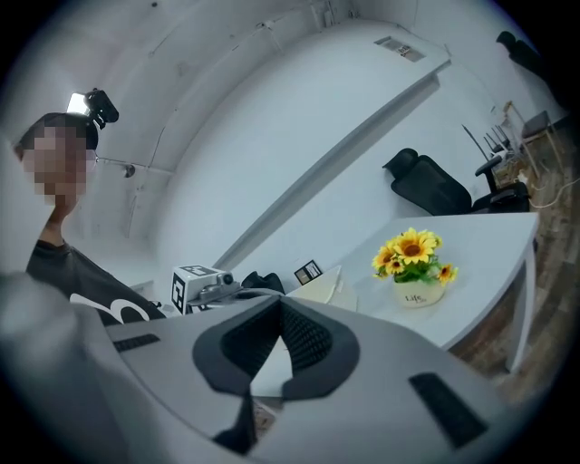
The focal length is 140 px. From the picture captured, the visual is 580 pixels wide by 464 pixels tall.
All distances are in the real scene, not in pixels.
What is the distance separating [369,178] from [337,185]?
261 mm

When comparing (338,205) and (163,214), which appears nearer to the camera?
(338,205)

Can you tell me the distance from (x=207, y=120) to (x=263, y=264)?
74.34 inches

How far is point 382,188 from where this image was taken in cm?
91.7

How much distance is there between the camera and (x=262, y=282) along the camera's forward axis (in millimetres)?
1089

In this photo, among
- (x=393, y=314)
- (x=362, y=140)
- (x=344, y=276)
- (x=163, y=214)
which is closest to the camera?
(x=393, y=314)

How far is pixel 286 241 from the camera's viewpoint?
3.964ft

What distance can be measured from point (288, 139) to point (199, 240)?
139.3cm

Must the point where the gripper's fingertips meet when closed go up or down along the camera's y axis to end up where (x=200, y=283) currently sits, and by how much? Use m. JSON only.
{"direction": "down", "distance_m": 0.024}

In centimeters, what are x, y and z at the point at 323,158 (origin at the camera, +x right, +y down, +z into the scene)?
(28.9, -55.8, 95.4)

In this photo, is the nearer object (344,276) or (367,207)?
(344,276)

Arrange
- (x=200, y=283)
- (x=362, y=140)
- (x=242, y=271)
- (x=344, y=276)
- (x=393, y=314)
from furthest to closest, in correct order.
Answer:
(x=242, y=271), (x=362, y=140), (x=344, y=276), (x=393, y=314), (x=200, y=283)

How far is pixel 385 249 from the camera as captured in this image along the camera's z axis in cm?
28.3

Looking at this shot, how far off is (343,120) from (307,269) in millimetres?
1255

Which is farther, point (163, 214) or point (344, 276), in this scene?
point (163, 214)

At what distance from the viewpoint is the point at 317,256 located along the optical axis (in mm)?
1128

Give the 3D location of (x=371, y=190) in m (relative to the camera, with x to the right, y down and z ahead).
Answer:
(0.663, -0.317, 0.950)

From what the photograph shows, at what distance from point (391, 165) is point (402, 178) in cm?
12.9

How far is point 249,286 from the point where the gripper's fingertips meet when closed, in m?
1.219

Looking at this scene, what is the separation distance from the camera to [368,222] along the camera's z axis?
97.8 centimetres

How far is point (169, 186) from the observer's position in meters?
1.626

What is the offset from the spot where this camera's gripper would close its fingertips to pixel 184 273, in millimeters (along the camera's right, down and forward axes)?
(-147, 11, 70)

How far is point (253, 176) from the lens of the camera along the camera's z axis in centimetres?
114.0

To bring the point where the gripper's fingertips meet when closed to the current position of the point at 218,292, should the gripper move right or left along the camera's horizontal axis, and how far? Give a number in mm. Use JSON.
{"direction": "left", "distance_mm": 99}

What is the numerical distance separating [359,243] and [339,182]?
50.9 cm

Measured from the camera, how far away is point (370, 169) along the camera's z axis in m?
0.933

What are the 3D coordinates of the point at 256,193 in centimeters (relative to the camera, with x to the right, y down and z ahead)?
(-24.8, -32.3, 113.6)
